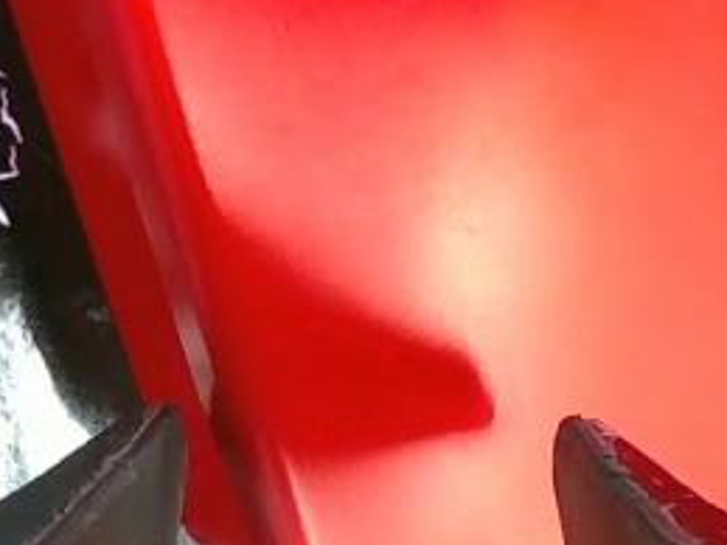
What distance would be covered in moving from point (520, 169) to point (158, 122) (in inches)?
2.04

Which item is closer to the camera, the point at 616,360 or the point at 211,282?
the point at 211,282

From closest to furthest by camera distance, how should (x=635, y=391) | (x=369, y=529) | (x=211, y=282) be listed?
(x=211, y=282), (x=369, y=529), (x=635, y=391)

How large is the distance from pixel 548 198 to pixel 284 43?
0.05m

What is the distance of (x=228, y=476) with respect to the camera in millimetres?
148

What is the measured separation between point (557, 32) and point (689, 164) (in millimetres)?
35

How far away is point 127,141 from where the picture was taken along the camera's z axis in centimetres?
13.2

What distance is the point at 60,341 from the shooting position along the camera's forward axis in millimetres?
197

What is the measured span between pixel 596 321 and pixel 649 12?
0.150 feet

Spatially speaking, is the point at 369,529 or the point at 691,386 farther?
the point at 691,386

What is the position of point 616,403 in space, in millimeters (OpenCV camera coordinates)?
(40, 21, 172)

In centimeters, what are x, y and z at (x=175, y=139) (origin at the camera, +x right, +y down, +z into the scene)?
(-2.1, -1.5, 12.4)

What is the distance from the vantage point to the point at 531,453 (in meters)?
0.17

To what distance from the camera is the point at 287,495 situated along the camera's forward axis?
0.14 m

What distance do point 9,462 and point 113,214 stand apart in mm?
68

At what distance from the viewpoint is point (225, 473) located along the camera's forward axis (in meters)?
0.15

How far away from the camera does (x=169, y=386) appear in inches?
6.38

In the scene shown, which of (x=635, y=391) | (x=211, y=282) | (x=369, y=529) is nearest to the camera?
(x=211, y=282)

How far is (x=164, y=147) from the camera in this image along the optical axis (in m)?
0.12

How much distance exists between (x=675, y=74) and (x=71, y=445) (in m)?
0.12

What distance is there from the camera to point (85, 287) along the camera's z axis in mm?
197

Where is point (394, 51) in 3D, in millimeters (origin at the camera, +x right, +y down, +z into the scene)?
(4, -27, 135)

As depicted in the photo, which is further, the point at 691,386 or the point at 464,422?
the point at 691,386
